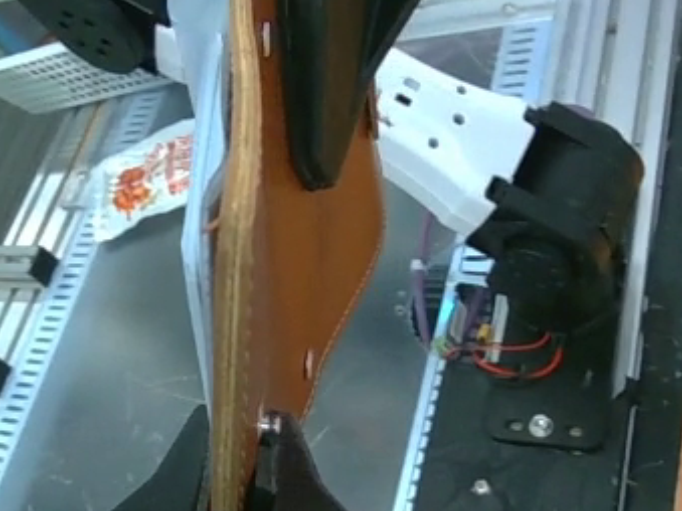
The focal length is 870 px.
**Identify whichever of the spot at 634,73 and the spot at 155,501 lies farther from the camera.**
spot at 634,73

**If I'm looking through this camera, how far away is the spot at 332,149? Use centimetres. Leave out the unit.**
16.3

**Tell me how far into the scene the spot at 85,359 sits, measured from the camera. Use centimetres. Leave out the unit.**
70.3

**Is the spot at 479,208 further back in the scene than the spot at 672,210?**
no

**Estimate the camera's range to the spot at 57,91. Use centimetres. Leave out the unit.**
86.7

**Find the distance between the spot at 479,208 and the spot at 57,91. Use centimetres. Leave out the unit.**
57.0

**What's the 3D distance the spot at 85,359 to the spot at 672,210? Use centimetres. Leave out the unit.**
45.9

